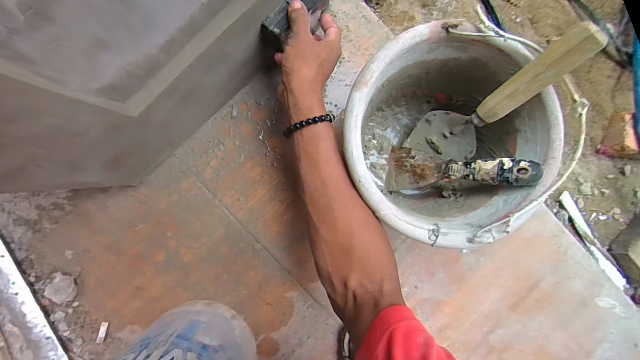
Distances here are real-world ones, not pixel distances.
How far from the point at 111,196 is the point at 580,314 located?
812mm

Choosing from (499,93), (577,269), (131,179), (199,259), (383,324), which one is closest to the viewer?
(383,324)

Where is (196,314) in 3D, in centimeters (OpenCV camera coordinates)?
(-17.4, 19.0, 39.3)

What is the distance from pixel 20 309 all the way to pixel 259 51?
0.494 meters

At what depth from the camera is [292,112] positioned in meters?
0.317

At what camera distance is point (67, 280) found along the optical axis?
1.324 feet

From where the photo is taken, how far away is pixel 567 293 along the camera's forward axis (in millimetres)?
486

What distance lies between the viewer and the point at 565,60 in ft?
0.918

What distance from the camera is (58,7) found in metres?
0.177

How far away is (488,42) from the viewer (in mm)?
319

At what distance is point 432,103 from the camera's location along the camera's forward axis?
0.443 meters

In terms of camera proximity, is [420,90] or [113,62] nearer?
[113,62]

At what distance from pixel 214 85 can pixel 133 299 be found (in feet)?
1.147

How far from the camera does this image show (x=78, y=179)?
1.010 feet

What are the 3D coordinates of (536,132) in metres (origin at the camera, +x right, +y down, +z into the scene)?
(0.261, -0.057, 0.337)

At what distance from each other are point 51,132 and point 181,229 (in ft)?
0.776

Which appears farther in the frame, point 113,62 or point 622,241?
point 622,241

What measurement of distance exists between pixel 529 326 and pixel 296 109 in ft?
1.801

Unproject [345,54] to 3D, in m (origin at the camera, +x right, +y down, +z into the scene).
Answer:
(0.042, -0.205, 0.458)

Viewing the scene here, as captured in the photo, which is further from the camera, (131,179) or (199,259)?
(199,259)

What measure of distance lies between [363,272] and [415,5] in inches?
17.91

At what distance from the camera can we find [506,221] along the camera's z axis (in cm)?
30.8

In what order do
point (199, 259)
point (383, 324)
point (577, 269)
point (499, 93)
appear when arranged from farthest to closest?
1. point (577, 269)
2. point (199, 259)
3. point (499, 93)
4. point (383, 324)
